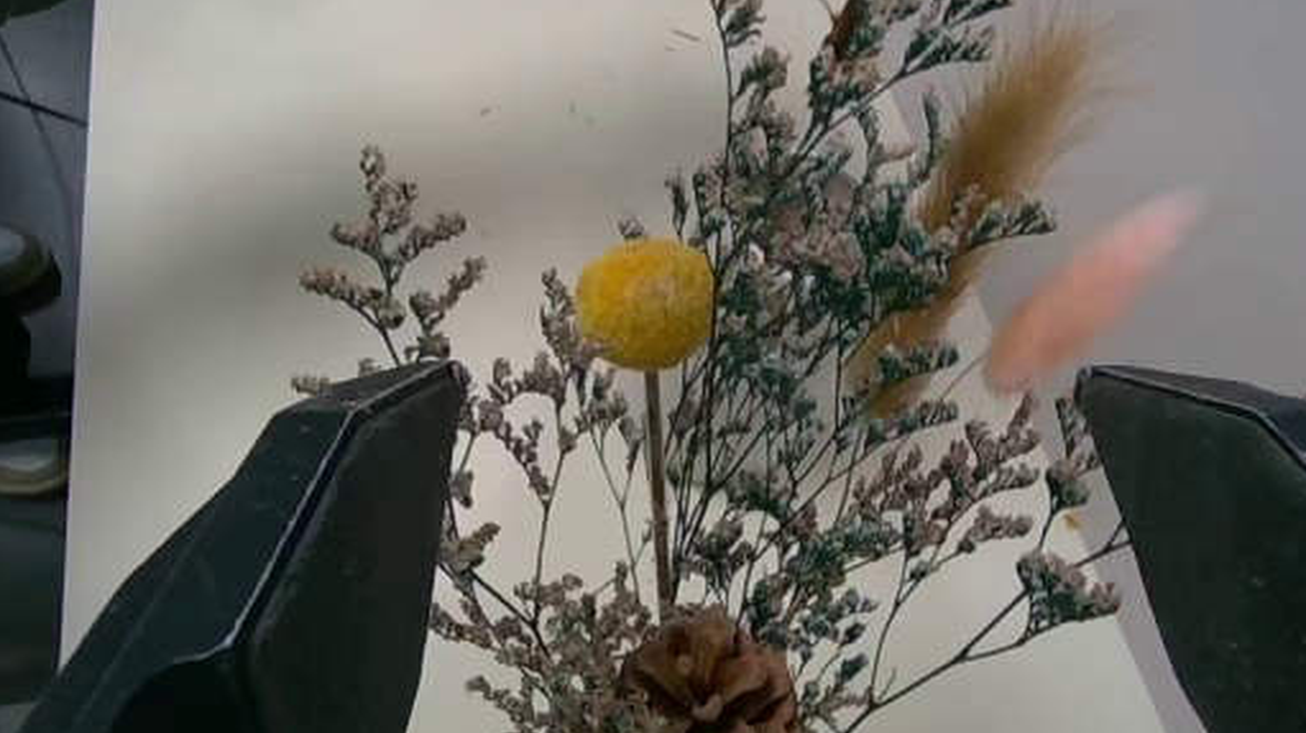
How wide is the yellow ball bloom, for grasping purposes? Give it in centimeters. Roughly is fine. 2
